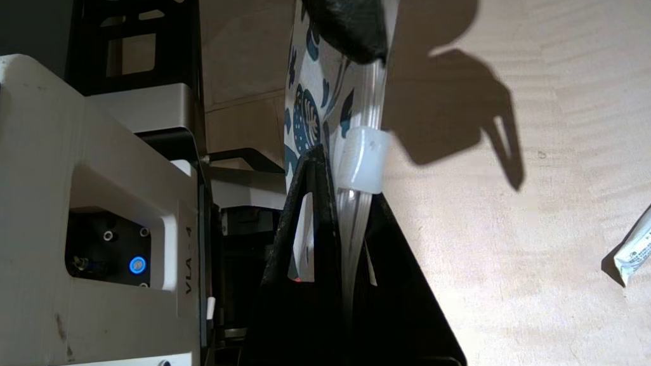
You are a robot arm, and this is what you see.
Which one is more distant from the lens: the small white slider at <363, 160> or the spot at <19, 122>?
the spot at <19, 122>

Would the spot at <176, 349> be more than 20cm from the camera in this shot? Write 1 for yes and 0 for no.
1

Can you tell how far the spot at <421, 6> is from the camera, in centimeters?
about 30.4cm

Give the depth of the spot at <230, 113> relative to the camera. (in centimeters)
about 116.7cm

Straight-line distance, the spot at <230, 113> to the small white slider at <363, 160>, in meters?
about 1.148m

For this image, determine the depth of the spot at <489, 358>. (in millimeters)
about 233mm

